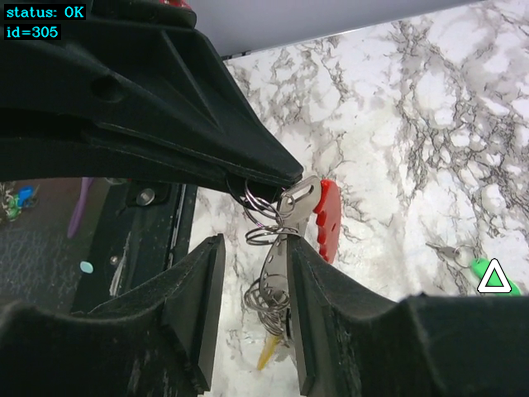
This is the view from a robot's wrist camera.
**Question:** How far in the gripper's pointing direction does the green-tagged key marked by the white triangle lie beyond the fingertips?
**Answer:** 62 millimeters

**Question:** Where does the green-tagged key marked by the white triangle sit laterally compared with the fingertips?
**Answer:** 226 millimeters right

